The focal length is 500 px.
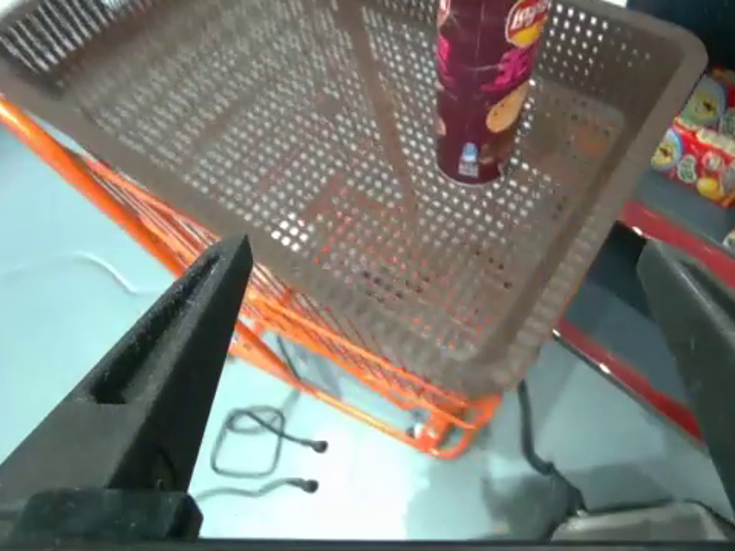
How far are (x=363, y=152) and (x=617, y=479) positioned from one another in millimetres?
942

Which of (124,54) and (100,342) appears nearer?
(124,54)

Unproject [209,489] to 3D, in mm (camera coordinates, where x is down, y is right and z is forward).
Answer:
(464, -342, 1104)

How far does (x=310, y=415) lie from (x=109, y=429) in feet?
3.659

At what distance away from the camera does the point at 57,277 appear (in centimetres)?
131.7

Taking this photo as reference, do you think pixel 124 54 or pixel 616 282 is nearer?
pixel 124 54

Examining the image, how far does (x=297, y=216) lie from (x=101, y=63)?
0.263 m

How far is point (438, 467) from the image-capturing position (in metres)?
1.068

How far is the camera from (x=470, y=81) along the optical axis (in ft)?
1.049

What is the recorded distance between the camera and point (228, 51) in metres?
0.509

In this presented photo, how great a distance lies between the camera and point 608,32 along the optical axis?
41.1cm

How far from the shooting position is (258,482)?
43.40 inches

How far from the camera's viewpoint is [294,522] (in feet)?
3.484

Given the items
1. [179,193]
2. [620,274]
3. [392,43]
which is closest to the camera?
[179,193]

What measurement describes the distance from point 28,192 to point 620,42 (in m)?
1.529

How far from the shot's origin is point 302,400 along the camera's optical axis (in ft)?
3.792

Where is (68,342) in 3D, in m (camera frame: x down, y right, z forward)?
(0.161, -0.715, 1.248)

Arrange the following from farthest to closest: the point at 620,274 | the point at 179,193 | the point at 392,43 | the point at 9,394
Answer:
the point at 9,394 → the point at 620,274 → the point at 392,43 → the point at 179,193

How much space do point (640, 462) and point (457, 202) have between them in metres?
0.903

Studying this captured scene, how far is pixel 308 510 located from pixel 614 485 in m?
0.649

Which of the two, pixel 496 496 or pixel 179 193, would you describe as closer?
pixel 179 193

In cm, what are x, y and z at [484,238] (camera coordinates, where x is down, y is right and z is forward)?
(-3.0, 9.5, 40.2)

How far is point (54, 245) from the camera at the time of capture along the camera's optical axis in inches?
53.36
